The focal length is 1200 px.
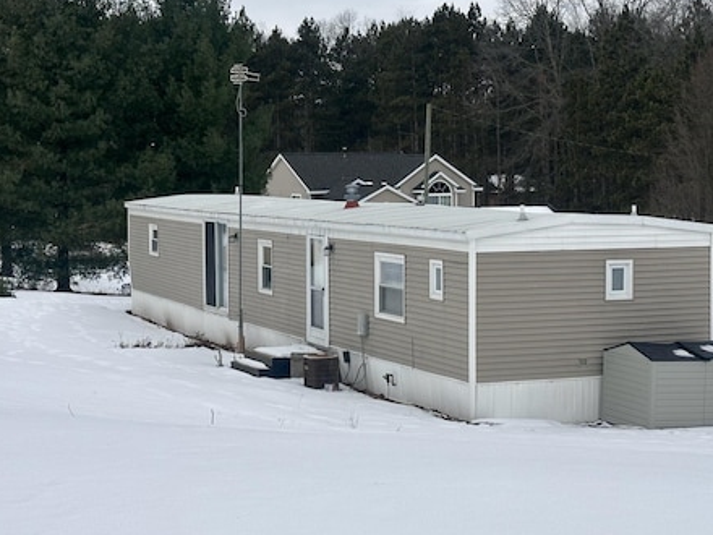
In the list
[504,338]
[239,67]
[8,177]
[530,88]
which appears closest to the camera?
[504,338]

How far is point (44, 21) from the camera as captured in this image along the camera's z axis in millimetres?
31811

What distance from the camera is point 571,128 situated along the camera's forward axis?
182ft

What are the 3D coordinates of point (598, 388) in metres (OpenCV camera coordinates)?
(3.29, 1.64, 16.25)

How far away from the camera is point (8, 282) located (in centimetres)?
3334

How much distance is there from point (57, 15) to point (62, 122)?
2843mm

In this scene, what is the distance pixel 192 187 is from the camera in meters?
34.9

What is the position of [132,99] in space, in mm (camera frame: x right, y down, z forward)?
(-6099, -4558, 32883)

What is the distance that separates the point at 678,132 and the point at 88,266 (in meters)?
21.1

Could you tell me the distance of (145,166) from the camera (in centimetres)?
3247

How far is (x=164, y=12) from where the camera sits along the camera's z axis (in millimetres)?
36238

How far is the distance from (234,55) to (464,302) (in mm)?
22031

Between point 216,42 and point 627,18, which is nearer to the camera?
point 216,42

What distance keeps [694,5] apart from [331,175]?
27.4 meters

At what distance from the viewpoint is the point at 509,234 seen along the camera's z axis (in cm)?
1561

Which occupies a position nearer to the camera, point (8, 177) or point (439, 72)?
point (8, 177)

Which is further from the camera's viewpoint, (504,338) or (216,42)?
(216,42)

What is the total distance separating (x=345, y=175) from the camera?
2195 inches

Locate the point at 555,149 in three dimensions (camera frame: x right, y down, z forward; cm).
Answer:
(1047, -620, 6332)

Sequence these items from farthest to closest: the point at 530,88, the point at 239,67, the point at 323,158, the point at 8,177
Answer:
the point at 530,88, the point at 323,158, the point at 8,177, the point at 239,67

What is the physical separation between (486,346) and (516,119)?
171 ft

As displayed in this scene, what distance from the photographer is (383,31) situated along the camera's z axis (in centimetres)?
7353

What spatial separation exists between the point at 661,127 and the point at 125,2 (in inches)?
851
